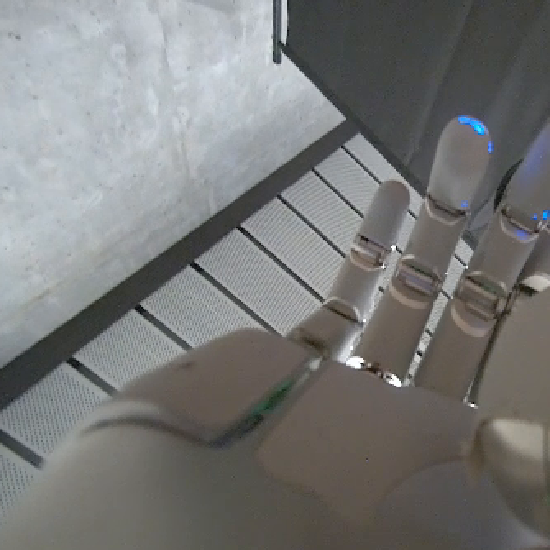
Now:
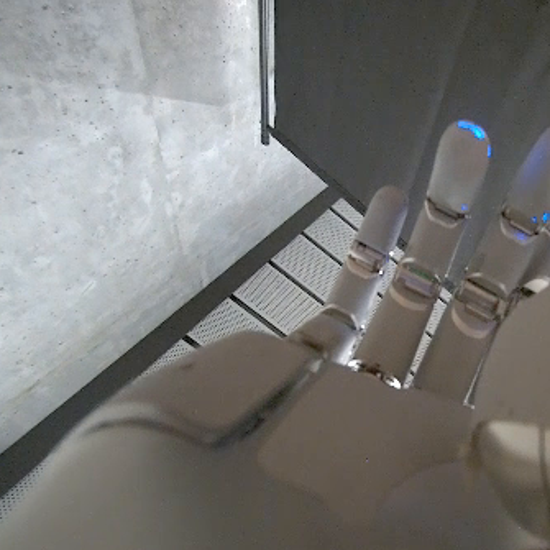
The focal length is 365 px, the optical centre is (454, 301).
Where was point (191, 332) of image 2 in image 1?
[199, 260]
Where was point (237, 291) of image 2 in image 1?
[245, 223]
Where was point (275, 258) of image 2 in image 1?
[285, 194]
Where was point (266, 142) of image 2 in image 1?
[278, 61]
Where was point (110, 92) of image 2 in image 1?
out of view
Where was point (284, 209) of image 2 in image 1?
[295, 142]
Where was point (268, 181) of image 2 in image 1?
[279, 108]
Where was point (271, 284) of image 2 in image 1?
[283, 222]
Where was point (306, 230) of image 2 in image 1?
[317, 168]
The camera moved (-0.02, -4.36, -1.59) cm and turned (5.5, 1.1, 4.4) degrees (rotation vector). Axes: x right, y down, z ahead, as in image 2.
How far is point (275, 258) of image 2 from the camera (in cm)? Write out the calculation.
In image 1: (285, 194)
Lens distortion: small, but non-square pixels can throw off triangulation
Depth ≈ 152.7 cm
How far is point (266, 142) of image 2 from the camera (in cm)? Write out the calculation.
In image 1: (278, 61)
Lens distortion: small, but non-square pixels can throw off triangulation
Depth ≈ 99.4 cm
